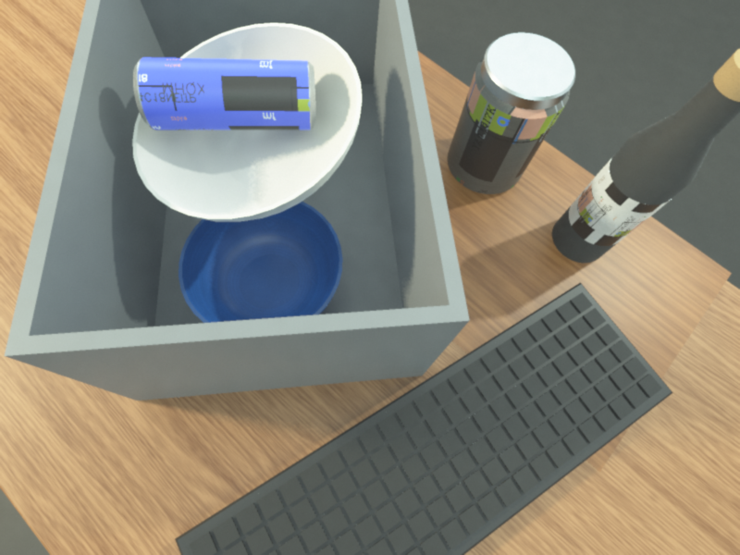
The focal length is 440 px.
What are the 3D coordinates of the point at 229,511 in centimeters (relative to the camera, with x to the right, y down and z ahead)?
(-11.2, 18.7, 35.4)

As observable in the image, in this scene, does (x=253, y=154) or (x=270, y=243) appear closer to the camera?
(x=253, y=154)

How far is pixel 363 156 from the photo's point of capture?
0.52 metres

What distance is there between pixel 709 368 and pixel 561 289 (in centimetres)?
15.9

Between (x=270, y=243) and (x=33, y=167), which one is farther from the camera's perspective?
(x=33, y=167)

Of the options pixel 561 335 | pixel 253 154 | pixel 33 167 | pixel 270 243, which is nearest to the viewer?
pixel 253 154

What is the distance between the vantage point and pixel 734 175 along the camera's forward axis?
4.714ft

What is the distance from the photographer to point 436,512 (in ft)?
1.18

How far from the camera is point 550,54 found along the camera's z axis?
398mm

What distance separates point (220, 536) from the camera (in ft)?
1.13

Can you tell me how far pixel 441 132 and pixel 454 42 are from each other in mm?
1285

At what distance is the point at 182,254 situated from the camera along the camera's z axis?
1.308 ft

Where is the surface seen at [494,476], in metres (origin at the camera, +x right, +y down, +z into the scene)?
(0.105, 0.168, 0.373)

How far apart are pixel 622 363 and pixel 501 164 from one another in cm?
22.7

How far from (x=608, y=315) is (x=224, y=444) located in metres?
0.38

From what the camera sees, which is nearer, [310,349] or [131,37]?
[310,349]

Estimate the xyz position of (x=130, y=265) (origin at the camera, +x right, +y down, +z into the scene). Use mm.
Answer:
(-204, -10, 378)

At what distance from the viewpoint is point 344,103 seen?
36.6cm

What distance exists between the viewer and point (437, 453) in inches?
14.86

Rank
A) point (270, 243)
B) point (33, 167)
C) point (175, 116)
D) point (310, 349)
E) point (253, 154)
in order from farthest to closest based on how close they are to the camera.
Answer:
point (33, 167), point (270, 243), point (253, 154), point (175, 116), point (310, 349)

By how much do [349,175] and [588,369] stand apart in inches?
12.52

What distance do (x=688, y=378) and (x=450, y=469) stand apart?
0.855 feet

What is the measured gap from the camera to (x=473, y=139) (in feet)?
1.45
